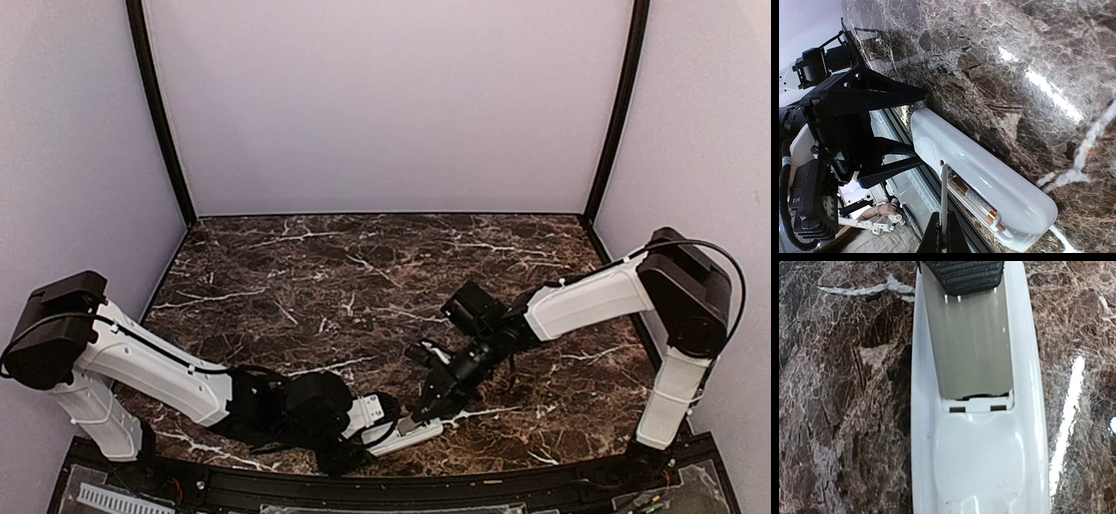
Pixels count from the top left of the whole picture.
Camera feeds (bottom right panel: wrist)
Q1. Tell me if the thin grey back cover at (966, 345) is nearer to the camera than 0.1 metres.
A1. yes

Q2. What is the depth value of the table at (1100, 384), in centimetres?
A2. 10.3 centimetres

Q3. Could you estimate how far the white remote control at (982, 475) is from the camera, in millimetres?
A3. 78 millimetres

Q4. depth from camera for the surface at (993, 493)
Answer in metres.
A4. 0.076 metres

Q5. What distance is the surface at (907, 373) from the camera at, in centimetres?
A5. 11.4 centimetres

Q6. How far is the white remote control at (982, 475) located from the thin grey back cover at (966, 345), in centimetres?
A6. 4.0 centimetres

